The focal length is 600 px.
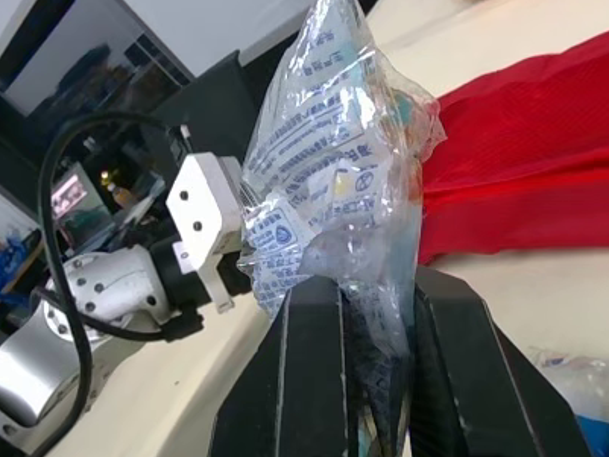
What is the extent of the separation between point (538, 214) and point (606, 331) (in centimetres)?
8.0

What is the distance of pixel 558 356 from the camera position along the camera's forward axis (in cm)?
24.8

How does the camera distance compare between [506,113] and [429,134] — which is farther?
[506,113]

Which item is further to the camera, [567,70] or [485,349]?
[567,70]

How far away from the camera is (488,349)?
0.069 m

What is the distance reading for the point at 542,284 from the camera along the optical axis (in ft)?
0.932

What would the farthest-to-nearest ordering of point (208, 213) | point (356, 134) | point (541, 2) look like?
point (541, 2), point (208, 213), point (356, 134)

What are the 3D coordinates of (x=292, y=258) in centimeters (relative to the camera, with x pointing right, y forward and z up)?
(-0.2, 10.4, -0.5)

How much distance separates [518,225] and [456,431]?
0.880 ft

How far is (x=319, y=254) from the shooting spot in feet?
0.312

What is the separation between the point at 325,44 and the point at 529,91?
0.292 metres

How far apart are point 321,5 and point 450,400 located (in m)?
0.072

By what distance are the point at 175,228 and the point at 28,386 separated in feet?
0.360

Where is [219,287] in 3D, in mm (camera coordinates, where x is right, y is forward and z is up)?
(-44, 308, -31)

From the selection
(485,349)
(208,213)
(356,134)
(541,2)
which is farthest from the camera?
(541,2)

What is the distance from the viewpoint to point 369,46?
0.101 m

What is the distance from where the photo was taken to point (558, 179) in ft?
1.005

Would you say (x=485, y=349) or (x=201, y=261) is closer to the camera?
(x=485, y=349)

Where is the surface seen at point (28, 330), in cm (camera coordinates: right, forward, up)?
(-14.7, 31.3, -5.4)

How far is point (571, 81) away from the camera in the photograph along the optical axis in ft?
1.116

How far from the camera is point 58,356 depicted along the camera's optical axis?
0.307 m

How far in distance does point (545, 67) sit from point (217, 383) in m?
0.309

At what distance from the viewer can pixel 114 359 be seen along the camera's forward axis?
0.327 meters
